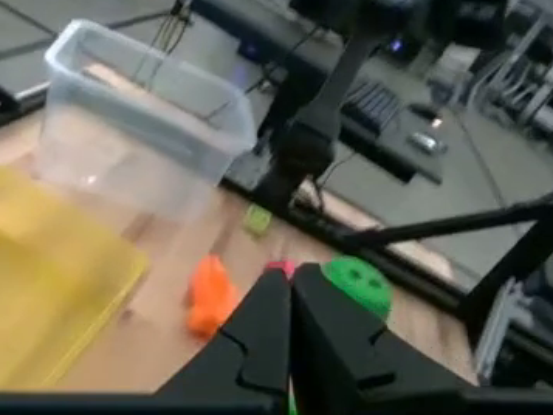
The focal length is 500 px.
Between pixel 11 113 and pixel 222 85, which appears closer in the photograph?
pixel 11 113

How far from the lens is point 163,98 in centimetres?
71.0

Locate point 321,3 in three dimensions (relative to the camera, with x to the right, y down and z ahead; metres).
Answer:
(0.042, -0.195, 0.480)

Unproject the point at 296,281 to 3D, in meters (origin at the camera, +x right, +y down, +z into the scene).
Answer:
(0.004, 0.014, 0.098)

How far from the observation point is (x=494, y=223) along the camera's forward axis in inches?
28.88

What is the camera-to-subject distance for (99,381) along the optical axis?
0.416 m

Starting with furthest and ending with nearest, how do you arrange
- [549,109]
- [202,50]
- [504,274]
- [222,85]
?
1. [549,109]
2. [202,50]
3. [504,274]
4. [222,85]

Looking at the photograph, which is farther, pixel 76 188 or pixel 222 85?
pixel 222 85

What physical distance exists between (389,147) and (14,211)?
85.8 centimetres

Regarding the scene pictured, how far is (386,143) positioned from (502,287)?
485 mm

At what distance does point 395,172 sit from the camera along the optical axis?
3.832 feet

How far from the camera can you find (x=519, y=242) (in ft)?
2.456

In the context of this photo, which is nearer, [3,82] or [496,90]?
[3,82]

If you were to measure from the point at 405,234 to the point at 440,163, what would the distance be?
0.549 meters

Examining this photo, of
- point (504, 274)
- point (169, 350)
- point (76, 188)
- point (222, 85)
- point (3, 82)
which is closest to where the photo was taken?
point (169, 350)

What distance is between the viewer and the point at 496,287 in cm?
77.5

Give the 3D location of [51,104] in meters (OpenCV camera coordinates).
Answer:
(-0.246, -0.113, 0.528)

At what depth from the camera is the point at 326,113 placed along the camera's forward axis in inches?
28.95

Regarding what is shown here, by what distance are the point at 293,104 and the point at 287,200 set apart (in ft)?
1.470

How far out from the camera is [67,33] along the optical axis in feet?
1.852

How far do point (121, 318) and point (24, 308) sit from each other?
0.091 metres

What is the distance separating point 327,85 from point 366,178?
8.401 ft

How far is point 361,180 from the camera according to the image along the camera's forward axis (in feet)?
10.533
